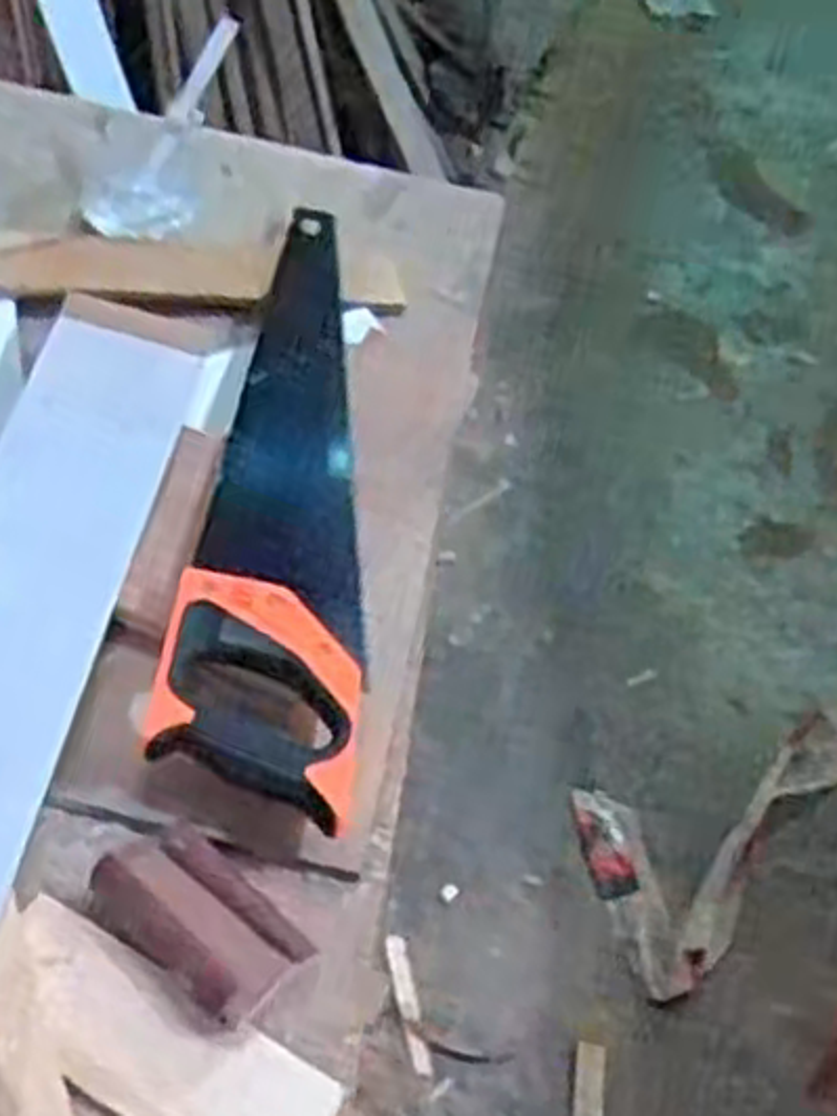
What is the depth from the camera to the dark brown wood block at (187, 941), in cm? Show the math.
Opposite edges: (112, 848), (271, 999)
True size across the view ~ 11.2 cm
Apparent size = sqrt((271 - 112)**2 + (999 - 848)**2) = 219 px
Focal length ~ 1400 px
Depth = focal length * true size / apparent size = 1400 * 11.2 / 219 = 71.6 cm
